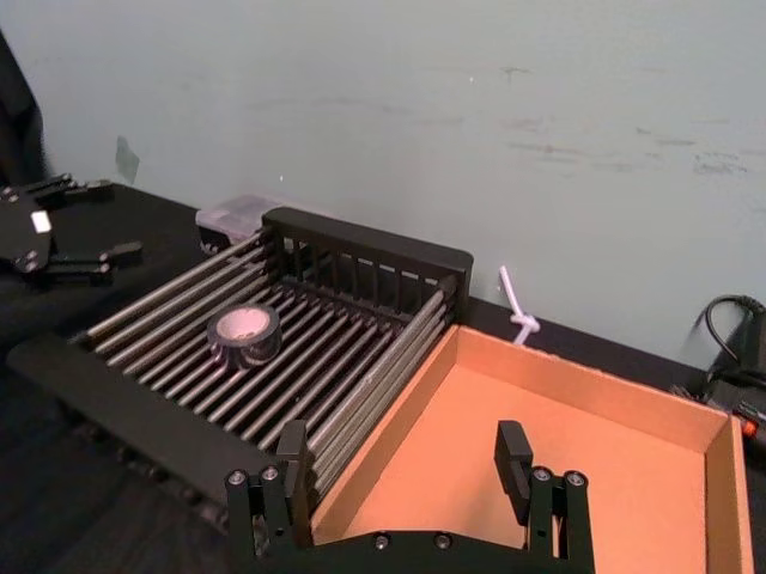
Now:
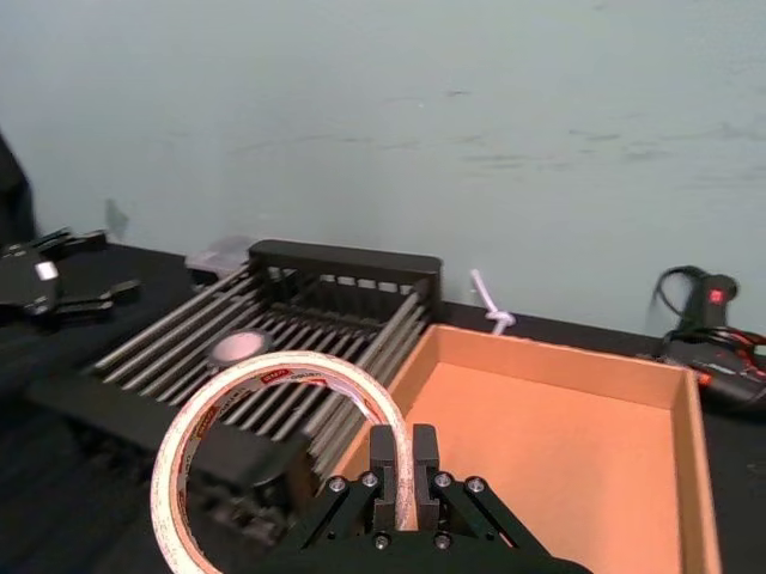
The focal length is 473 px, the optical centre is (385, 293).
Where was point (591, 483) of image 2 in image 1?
[612, 529]
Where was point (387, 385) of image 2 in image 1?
[401, 386]
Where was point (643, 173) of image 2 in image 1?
[713, 189]
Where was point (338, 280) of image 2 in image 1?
[356, 261]
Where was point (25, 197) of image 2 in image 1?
[34, 125]
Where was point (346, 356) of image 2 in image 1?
[357, 347]
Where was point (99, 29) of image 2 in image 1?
out of view
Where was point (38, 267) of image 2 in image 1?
[32, 216]
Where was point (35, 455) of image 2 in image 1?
[17, 414]
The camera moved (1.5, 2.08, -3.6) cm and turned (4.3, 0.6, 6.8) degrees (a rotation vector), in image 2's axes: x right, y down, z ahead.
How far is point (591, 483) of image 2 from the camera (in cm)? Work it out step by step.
In image 1: (612, 529)
Lens distortion: small
With the camera's turn undone = (612, 529) rotated by (-4.3, -0.6, -6.8) degrees = (644, 544)
Parallax in y = 544 - 483 = 61 px
Pixels from centre = 544 - 293 = 251 px
Depth = (focal length · move down - pixels from centre · move ahead) / parallax = (473 · 2.08 - 251 · (-3.6)) / 61 = (983.84 - (-903.6)) / 61 = 1887.44 / 61 = 30.9 cm
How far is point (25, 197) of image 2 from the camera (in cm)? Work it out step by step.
In image 1: (34, 125)
Lens distortion: small
With the camera's turn undone = (34, 125) rotated by (-4.3, -0.6, -6.8) degrees = (18, 205)
Parallax in y = 205 - 197 = 8 px, too small to triangulate
Estimated depth ≈ 93.2 cm
